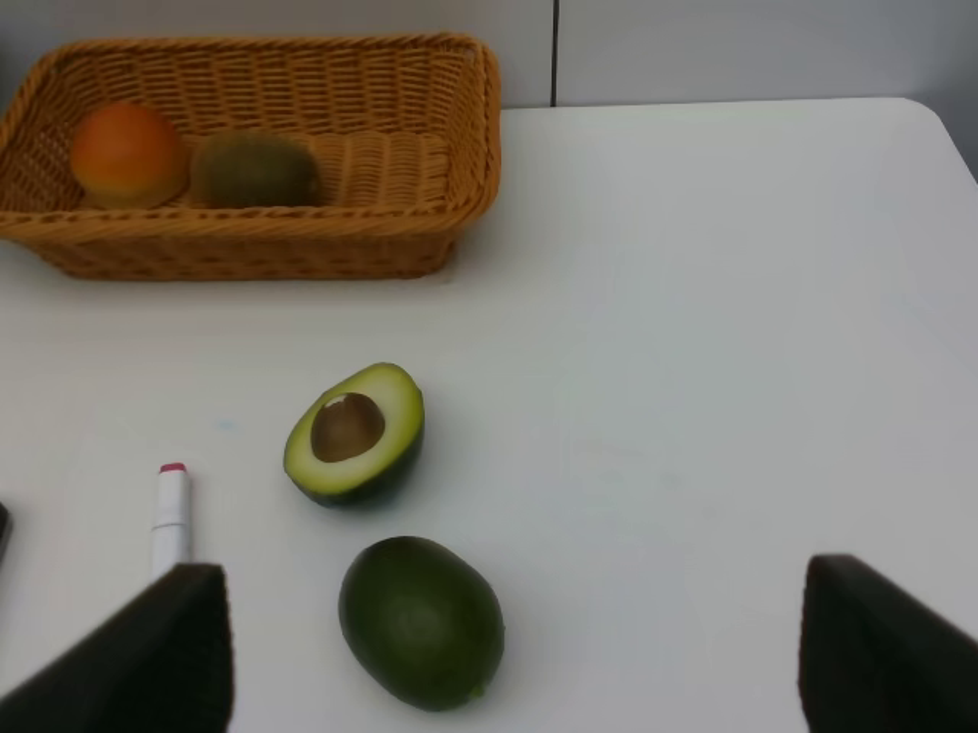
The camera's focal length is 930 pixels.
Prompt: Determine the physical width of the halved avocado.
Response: 75 mm

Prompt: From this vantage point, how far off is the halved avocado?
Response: 431 mm

